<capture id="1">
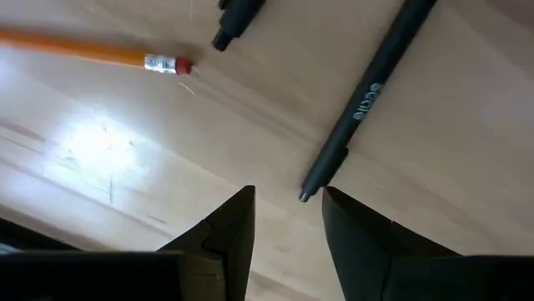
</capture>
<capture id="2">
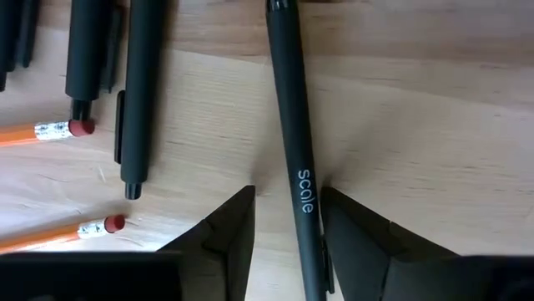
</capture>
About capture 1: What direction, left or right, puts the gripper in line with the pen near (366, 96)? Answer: Right.
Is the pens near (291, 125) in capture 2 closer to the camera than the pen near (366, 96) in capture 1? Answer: Yes.
